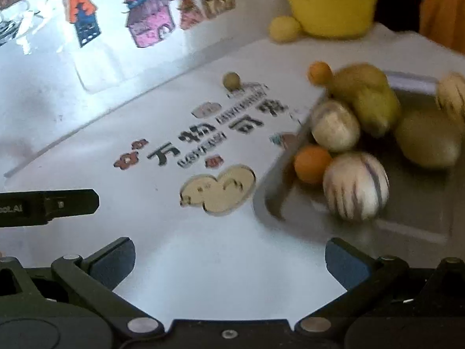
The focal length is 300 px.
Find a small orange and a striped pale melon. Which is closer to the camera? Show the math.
Small orange: pixel (312, 164), depth ≈ 24.2 cm
Striped pale melon: pixel (356, 185), depth ≈ 19.3 cm
Compare the depths: 19.3 < 24.2
Closer to the camera: striped pale melon
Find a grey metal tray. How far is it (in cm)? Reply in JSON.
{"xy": [463, 229], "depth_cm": 17.6}
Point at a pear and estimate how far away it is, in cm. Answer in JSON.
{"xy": [376, 105], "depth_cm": 25.5}
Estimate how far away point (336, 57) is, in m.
0.465
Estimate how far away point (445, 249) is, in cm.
16.8
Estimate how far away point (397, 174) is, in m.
0.240
